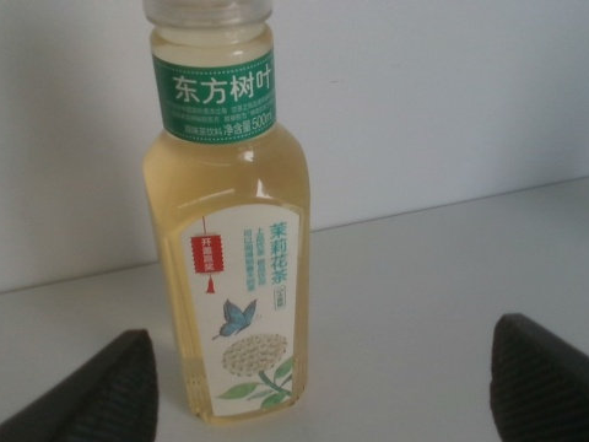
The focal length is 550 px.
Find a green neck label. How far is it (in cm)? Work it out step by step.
Position in the image: (217, 102)
Edge pixels: (160, 101), (274, 96)
Size in pixels = sqrt((274 - 160)^2 + (101 - 96)^2) = 114 px
Real size: about 3.7 cm
Depth = focal length * real size / size in pixels = 550 * 3.7 / 114 = 17.9 cm
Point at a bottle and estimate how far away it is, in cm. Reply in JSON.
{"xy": [226, 173], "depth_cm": 18.4}
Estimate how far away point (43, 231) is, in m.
0.319
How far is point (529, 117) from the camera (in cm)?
38.1
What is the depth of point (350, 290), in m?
0.335
